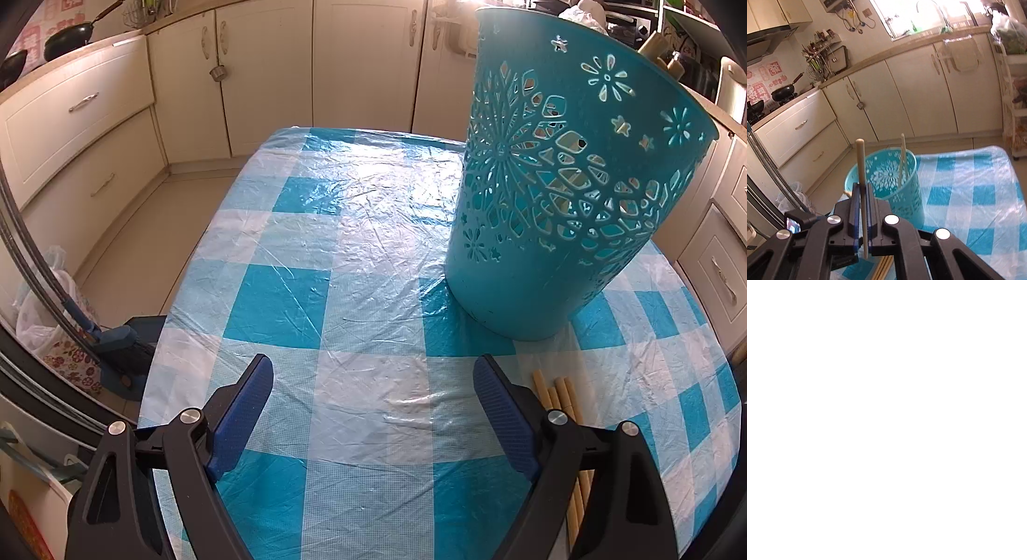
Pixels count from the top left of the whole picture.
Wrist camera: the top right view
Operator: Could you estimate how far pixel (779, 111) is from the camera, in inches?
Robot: approx. 41.5in
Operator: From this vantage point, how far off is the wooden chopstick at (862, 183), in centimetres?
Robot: approx. 11.4cm
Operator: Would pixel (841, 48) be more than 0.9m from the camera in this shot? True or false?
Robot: true
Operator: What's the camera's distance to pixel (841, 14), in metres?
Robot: approx. 1.348m
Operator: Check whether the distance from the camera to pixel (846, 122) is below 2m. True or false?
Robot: true
